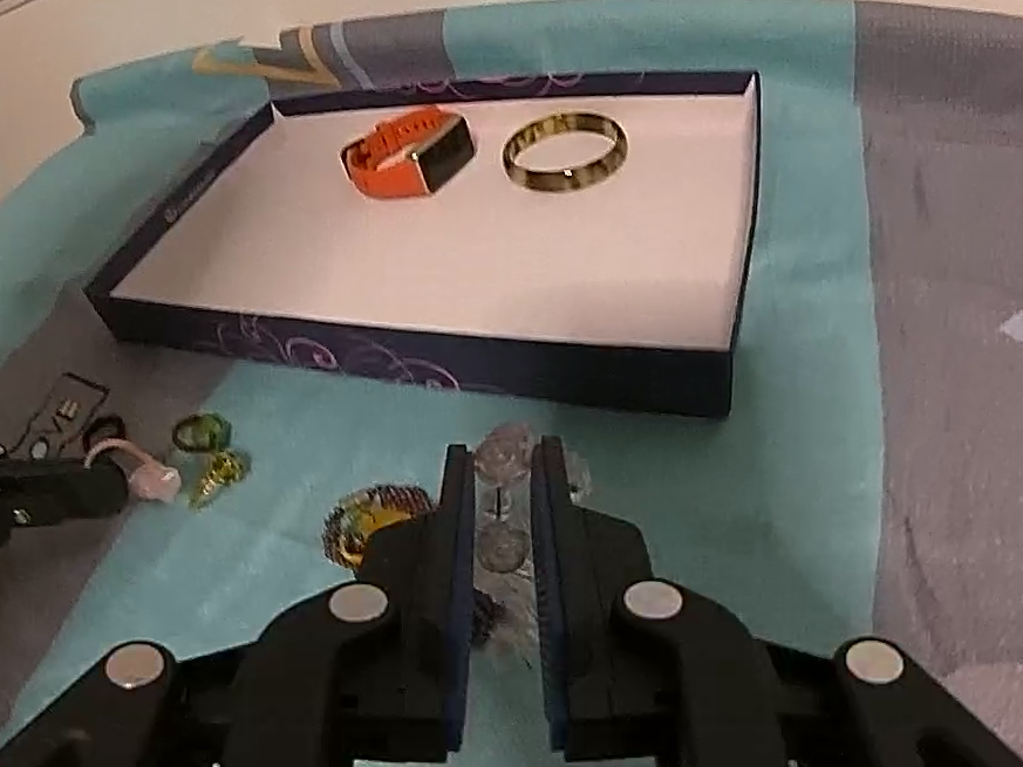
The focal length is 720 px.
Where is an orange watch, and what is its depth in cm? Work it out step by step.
Pixel: (417, 152)
Edges: (352, 182), (469, 130)
Span in the image = √((469 - 352)² + (182 - 130)²) = 128 px
Actual span ≈ 6.5 cm
Depth = focal length × actual span / span in the image = 720 × 6.5 / 128 = 36.6 cm
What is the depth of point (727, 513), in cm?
19.4
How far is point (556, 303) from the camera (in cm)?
27.8
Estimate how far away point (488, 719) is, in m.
0.16
